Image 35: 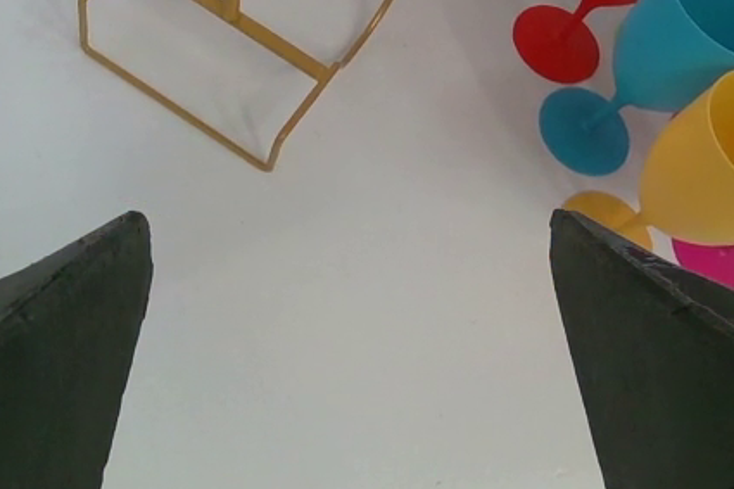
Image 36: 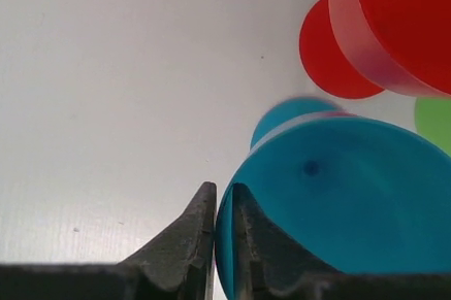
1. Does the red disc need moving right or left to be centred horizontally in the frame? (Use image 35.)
left
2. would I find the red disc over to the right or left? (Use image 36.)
right
